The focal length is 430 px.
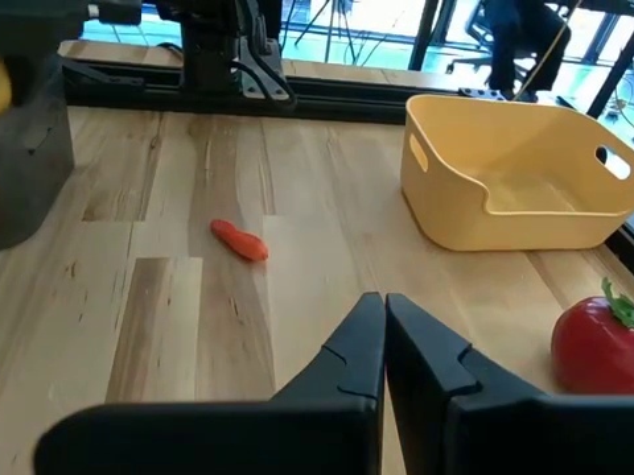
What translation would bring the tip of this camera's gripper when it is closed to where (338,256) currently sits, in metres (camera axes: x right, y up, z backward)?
(-0.002, 0.004, -0.222)

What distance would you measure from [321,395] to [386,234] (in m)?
0.306

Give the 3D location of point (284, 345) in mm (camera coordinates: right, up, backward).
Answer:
(-19, -66, -266)

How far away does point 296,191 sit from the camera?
0.386 meters

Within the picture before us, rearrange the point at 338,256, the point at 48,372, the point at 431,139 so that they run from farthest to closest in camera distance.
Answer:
1. the point at 431,139
2. the point at 338,256
3. the point at 48,372

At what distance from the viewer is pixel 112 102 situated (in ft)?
1.489

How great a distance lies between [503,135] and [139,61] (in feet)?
1.423

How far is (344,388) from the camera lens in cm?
6.0

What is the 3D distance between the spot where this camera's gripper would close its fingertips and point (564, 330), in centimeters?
19.7

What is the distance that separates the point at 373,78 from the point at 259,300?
0.416m

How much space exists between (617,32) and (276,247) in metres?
4.144

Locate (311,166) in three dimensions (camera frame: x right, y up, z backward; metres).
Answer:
(-0.005, 0.069, -0.421)

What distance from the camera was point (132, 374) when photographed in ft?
0.792

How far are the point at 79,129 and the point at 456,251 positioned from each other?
1.195ft

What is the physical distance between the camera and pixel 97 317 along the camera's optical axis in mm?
267

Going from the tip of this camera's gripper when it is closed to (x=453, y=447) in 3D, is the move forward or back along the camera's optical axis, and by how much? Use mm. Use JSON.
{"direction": "back", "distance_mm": 51}

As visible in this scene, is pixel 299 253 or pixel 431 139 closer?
pixel 299 253

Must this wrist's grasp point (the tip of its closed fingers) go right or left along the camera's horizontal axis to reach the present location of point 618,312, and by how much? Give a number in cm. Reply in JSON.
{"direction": "right", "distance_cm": 15.5}

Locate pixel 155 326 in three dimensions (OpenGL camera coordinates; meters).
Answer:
(-0.097, -0.054, -0.266)

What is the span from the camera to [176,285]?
291mm

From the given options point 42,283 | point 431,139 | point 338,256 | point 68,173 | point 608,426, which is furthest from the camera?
point 431,139

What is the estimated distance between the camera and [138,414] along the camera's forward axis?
0.035 meters

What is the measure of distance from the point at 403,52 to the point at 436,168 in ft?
10.867

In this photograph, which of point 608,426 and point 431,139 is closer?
point 608,426

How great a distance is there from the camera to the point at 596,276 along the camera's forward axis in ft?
1.139

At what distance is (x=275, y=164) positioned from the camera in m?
0.417
